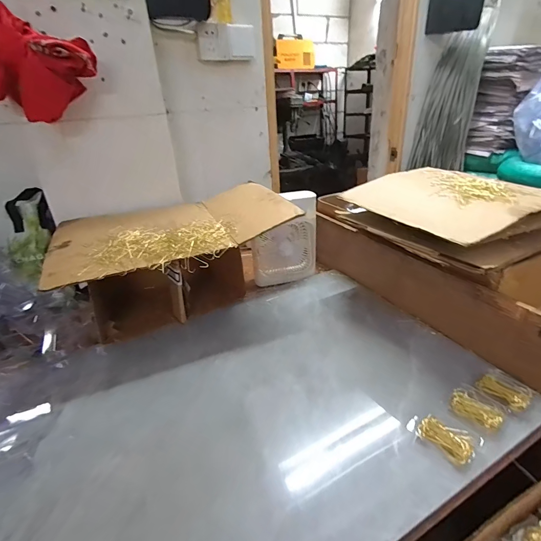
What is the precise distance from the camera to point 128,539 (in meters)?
0.412

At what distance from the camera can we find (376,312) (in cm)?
80.7

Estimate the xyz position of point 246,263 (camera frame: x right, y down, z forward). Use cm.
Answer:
(-8.1, -2.5, 113.5)

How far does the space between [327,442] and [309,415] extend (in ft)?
0.182

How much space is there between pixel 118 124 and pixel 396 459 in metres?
1.004

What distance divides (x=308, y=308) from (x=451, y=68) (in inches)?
52.66

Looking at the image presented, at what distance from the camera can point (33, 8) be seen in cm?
71.5

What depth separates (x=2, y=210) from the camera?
93.4 centimetres

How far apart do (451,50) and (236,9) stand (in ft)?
3.277

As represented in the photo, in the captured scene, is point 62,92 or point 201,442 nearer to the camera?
point 201,442

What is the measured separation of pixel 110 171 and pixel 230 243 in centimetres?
50.8

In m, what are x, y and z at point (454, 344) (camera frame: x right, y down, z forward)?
(0.391, 0.157, 0.691)

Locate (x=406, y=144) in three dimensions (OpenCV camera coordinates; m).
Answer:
(0.659, -0.611, 1.581)

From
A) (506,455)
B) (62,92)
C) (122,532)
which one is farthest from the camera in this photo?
(62,92)

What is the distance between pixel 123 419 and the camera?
58.2cm

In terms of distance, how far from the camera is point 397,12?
1.366 m

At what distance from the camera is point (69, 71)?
28.35 inches

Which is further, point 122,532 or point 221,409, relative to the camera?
point 221,409

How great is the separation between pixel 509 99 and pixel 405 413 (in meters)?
1.491

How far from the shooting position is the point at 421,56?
4.683 ft

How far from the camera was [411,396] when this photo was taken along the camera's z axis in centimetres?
57.8

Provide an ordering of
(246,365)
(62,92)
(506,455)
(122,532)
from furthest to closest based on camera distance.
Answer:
(62,92)
(246,365)
(506,455)
(122,532)

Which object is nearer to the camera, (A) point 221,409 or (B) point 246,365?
(A) point 221,409
